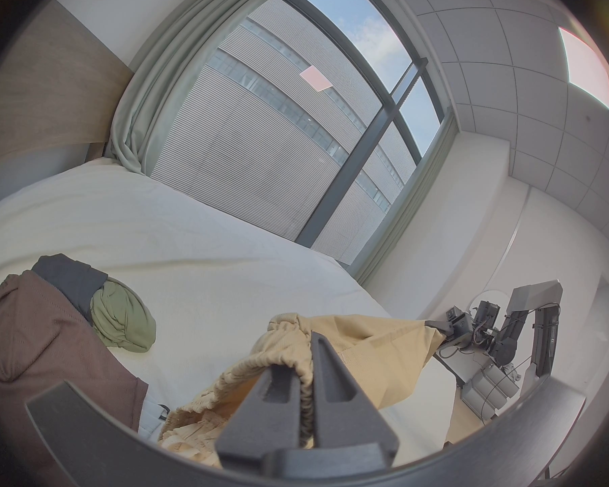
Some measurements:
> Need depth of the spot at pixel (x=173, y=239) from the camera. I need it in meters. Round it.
It's 0.47 m away.
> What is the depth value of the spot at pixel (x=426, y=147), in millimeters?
The spot at pixel (x=426, y=147) sits about 1784 mm away.
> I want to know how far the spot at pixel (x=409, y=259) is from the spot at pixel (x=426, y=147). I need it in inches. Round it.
Approximately 57 in.
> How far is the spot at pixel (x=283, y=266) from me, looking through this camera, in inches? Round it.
About 33 in from the camera.
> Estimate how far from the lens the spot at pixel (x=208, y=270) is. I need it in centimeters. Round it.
About 47 cm from the camera.
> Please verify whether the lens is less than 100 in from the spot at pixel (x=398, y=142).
Yes
